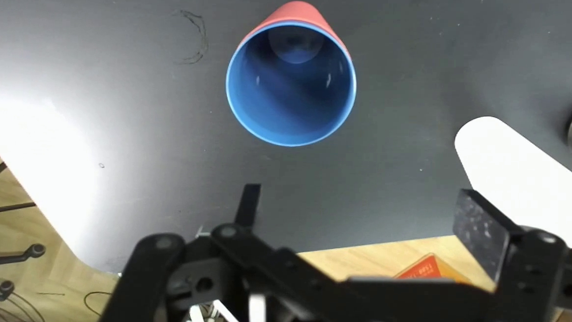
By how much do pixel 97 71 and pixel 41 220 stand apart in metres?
1.557

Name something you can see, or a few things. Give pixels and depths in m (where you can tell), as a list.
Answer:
- pink cup [298,12]
- white cup [521,177]: 0.325 m
- blue cup [290,93]: 0.338 m

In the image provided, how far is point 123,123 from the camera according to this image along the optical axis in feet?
1.499

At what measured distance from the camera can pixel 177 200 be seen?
52.5 centimetres

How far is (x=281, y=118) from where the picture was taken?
297 mm

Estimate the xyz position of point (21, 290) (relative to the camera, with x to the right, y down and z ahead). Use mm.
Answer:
(-1394, 683, 1939)

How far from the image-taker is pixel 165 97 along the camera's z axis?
1.424 ft

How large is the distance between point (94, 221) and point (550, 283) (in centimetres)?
59.1

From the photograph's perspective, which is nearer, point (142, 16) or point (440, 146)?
point (142, 16)

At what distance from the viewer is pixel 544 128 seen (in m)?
0.433

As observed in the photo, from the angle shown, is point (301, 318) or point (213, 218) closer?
point (301, 318)

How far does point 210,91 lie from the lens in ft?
1.400

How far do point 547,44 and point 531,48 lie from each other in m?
0.016

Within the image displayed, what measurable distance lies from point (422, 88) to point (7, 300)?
8.020 ft

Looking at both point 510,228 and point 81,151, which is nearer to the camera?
point 510,228

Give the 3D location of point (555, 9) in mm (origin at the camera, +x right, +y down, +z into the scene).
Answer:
(272, -153, 359)

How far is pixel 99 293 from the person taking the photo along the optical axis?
75.91 inches

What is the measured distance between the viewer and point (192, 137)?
1.522 ft
